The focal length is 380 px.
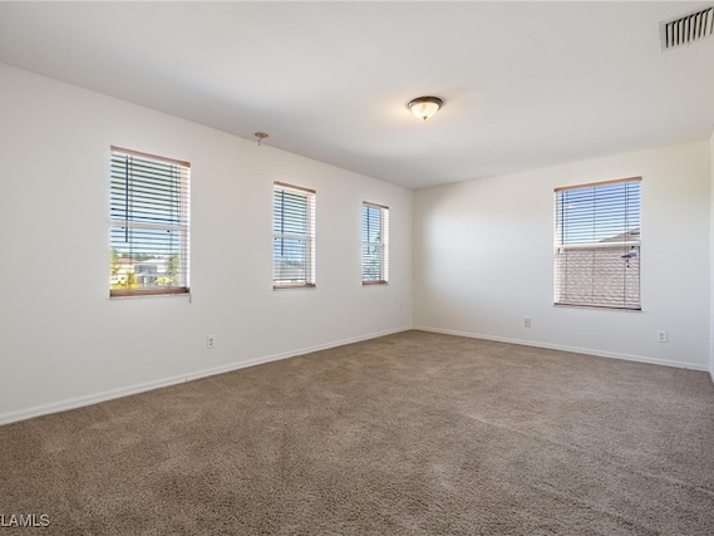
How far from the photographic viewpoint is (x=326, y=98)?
3213 mm

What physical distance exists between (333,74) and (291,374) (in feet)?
9.22

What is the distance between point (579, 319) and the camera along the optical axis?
4926 millimetres

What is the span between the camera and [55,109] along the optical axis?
300cm

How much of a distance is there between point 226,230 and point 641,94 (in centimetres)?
398

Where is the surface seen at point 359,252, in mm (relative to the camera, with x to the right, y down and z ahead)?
(40, -227, 5704)

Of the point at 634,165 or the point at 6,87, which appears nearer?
the point at 6,87

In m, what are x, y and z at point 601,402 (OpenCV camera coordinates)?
(2.02, 1.11, 3.11)

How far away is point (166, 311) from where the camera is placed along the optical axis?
3.62 meters

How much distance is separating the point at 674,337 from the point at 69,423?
19.1 feet

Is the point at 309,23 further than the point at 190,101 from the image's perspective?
No

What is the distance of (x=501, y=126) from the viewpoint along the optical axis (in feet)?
12.3

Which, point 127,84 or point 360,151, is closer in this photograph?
point 127,84

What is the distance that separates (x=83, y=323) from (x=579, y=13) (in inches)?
159

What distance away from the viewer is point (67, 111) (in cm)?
305

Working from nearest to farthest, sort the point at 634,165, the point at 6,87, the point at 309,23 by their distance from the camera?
the point at 309,23, the point at 6,87, the point at 634,165

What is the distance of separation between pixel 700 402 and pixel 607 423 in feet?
3.65

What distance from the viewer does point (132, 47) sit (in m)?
2.52

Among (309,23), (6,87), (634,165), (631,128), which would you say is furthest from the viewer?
(634,165)

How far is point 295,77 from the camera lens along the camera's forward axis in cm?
287

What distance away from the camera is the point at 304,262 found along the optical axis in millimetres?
4969

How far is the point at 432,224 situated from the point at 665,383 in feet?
12.5

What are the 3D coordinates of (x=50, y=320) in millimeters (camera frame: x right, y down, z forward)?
(-2330, 400, 2954)
